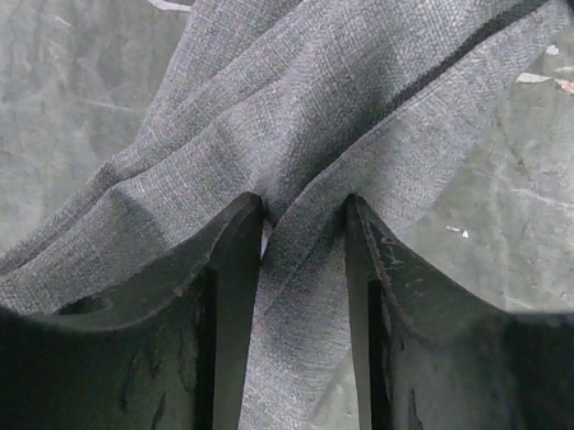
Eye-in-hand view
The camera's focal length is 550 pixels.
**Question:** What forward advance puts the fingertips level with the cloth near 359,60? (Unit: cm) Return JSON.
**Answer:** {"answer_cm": 2.1}

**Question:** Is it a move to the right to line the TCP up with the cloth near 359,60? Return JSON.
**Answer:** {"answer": true}

